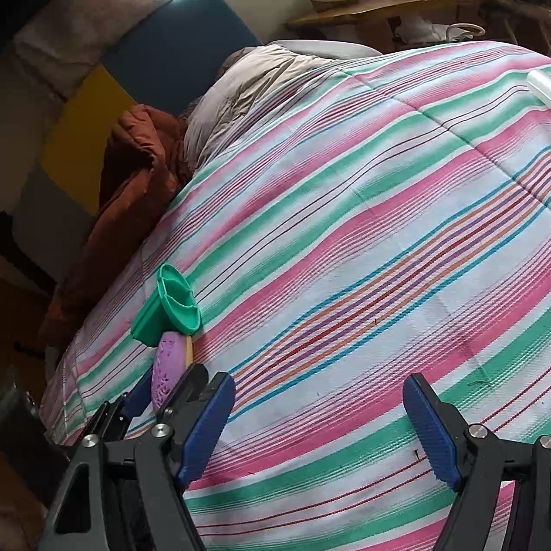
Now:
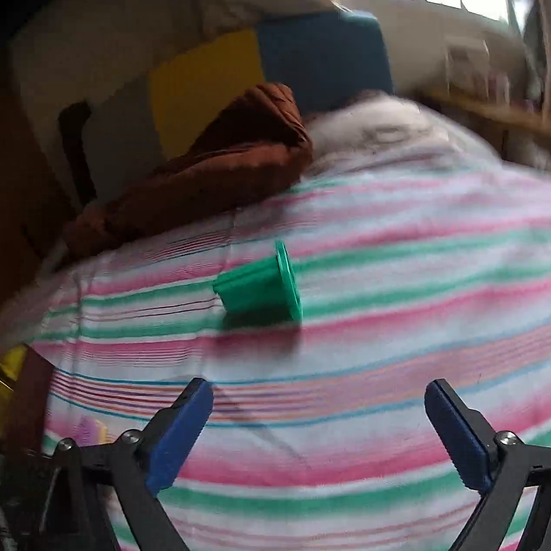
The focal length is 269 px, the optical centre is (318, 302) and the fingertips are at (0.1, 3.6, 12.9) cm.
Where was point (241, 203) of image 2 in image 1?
[145, 235]
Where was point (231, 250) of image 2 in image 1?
[146, 286]
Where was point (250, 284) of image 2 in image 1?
[151, 319]
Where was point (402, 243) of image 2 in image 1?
[270, 202]
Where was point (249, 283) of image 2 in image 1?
[150, 318]
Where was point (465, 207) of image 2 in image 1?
[330, 126]
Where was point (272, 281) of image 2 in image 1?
[161, 311]
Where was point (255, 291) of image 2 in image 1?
[155, 323]
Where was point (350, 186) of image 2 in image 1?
[220, 165]
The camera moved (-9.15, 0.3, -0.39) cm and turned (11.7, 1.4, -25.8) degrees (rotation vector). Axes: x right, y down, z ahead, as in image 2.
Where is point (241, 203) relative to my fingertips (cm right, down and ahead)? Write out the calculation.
Same point in image 1: (145, 235)
Lens distortion: too large to triangulate
Depth ≈ 30.3 cm
Right of the camera ≈ -9.4 cm
Down from the camera ≈ -12.1 cm
From the fingertips = (right, down, depth) - fingertips = (-9.4, -12.1, 30.3) - (0.1, 3.6, 12.9) = (-9.5, -15.7, 17.4) cm
Would the fingertips close on that exact spot? no
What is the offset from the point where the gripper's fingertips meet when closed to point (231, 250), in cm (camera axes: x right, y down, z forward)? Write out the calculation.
Same point in image 1: (146, 286)
Lens distortion: too large to triangulate
Depth ≈ 25.8 cm
Right of the camera ≈ -8.8 cm
Down from the camera ≈ -5.3 cm
From the fingertips = (right, down, depth) - fingertips = (-8.8, -5.3, 25.8) - (0.1, 3.6, 12.9) = (-8.9, -8.9, 12.9) cm
Would the fingertips close on that exact spot? no
